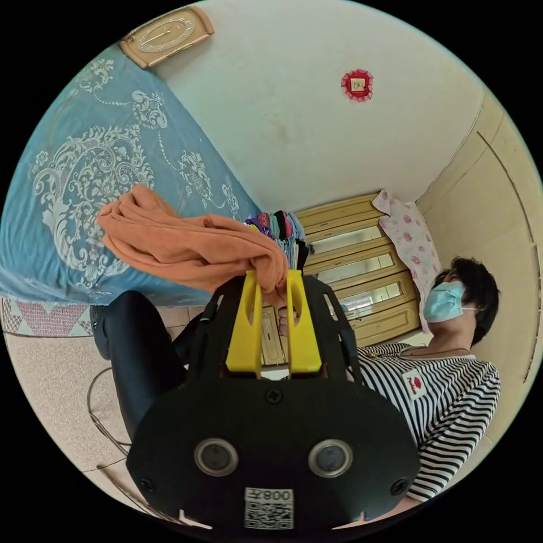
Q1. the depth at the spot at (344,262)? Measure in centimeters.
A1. Approximately 188.9 cm

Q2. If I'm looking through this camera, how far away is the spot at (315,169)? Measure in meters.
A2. Approximately 1.423 m

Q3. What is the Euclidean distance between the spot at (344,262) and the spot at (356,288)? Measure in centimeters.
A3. Approximately 36.0 cm

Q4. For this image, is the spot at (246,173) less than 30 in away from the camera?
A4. No

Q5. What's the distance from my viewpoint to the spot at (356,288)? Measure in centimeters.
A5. Approximately 181.6 cm

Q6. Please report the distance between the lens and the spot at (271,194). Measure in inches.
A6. Approximately 68.1 in

